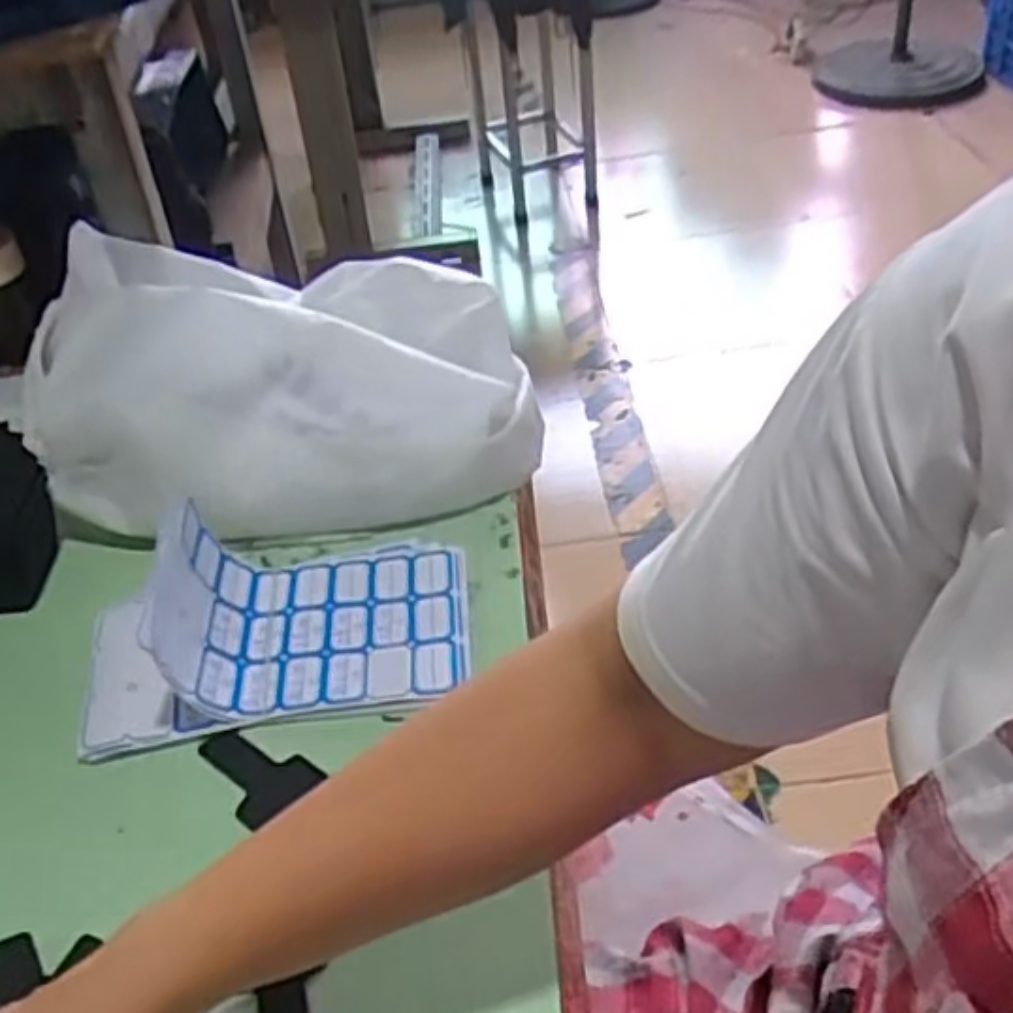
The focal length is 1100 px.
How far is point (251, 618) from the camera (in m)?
0.588
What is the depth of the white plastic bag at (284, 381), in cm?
73.8
